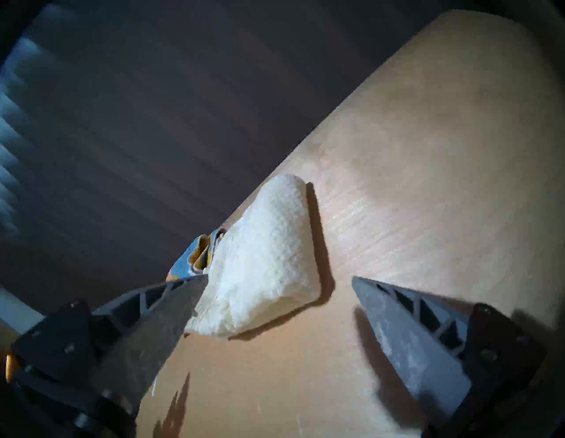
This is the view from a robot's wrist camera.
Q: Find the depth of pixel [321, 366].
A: 15.6 centimeters
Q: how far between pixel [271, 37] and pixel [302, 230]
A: 78.9 centimeters
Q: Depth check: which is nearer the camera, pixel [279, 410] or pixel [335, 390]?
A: Pixel [335, 390]
